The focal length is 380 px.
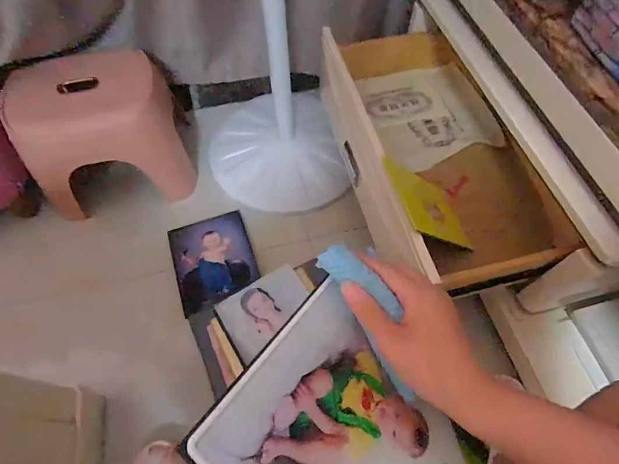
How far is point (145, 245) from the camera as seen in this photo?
87.9cm

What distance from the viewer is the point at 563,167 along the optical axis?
1.623ft

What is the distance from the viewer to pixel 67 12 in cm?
67.2

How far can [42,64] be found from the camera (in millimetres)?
679

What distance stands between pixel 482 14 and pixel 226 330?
60.9cm

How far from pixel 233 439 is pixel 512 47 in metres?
0.579

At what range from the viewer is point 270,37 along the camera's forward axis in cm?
66.7

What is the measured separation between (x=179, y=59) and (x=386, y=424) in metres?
0.842

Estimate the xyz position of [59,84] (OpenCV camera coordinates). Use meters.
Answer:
(-0.459, -0.271, 0.698)

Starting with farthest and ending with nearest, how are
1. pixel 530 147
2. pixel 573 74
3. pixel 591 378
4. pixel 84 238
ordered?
pixel 84 238
pixel 591 378
pixel 530 147
pixel 573 74

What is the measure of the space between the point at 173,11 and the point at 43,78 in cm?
28.3

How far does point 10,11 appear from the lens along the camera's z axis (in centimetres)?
63.2

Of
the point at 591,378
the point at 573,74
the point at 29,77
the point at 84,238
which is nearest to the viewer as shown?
the point at 573,74

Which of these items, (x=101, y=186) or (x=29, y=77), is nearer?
(x=29, y=77)

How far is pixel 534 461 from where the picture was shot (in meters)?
0.239

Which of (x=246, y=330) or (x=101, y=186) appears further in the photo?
(x=101, y=186)

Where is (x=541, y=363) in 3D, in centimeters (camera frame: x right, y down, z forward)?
(36.8, 20.9, 60.4)

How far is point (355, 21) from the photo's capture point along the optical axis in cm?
79.7

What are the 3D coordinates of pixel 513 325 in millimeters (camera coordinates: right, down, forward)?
(340, 156, 633)

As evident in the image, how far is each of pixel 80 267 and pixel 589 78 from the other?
0.900 meters

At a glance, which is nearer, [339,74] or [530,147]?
[530,147]

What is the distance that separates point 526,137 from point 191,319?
621mm

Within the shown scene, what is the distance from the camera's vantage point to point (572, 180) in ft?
1.588
